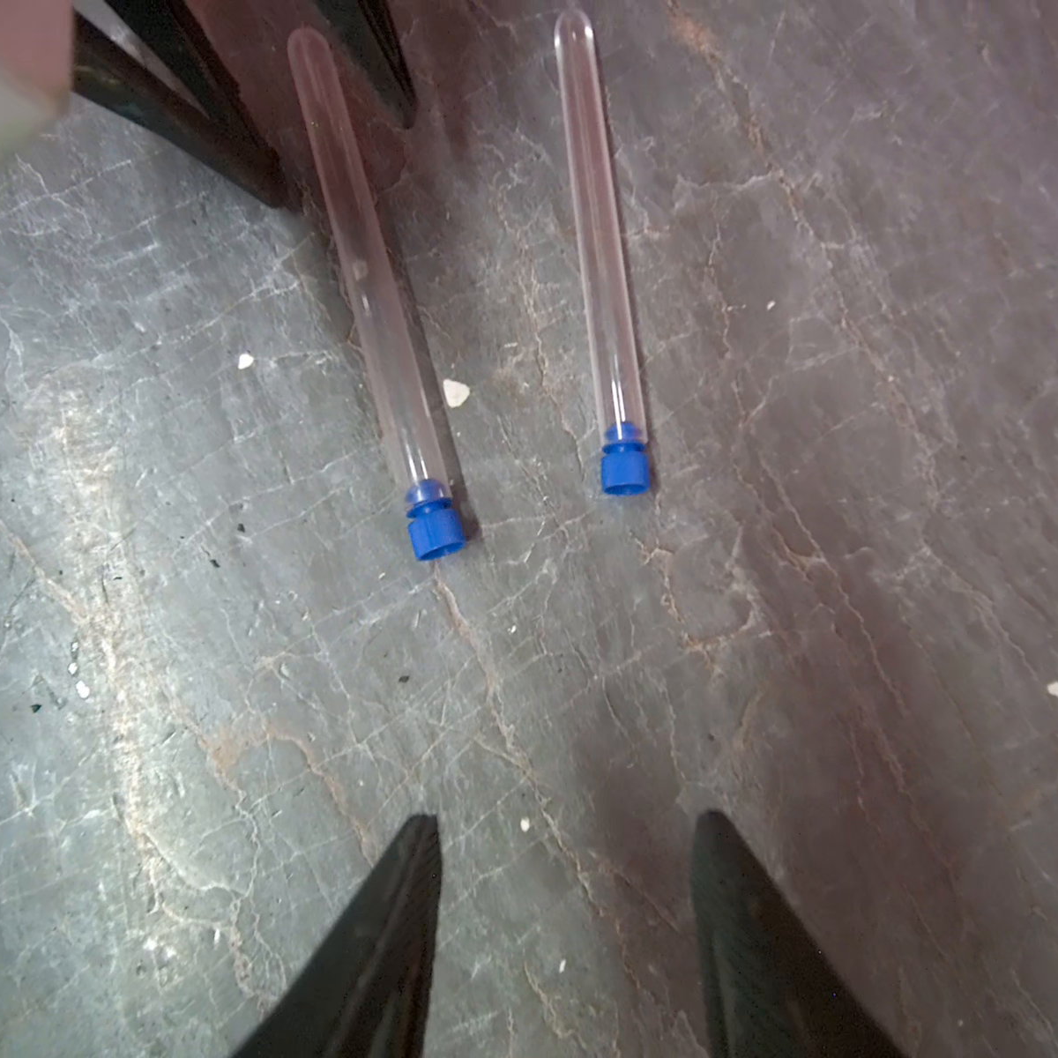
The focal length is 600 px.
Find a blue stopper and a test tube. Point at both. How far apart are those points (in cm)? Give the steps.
Blue stopper: pixel (435, 523), depth: about 17.6 cm
Test tube: pixel (365, 262), depth: about 19.4 cm
Offset across the image: about 8.4 cm
Depth offset = 19.4 - 17.6 = 1.8 cm
Straight-line distance = sqrt(offset across the image^2 + depth offset^2) = sqrt(8.4^2 + 1.8^2) = 8.6 cm
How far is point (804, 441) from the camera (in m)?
0.217
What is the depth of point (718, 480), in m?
0.208
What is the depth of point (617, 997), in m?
0.176
